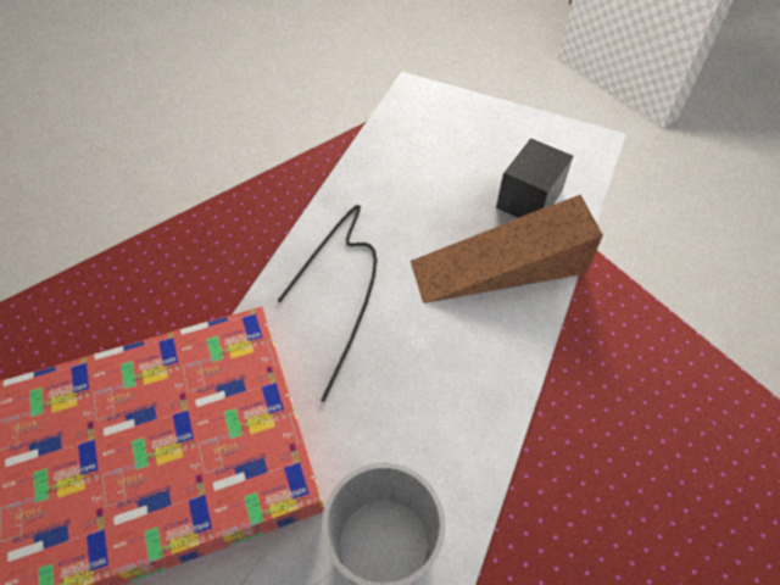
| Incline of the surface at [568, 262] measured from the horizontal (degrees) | 90 |
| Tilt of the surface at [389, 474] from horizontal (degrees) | 85 |
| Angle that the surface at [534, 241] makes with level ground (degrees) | 19 |
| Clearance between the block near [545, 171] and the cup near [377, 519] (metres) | 0.280 |
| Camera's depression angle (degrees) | 55 |
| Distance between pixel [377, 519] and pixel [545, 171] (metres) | 0.331 |
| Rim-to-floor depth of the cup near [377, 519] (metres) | 0.050 |
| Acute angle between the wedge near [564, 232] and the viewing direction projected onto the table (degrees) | 77 |
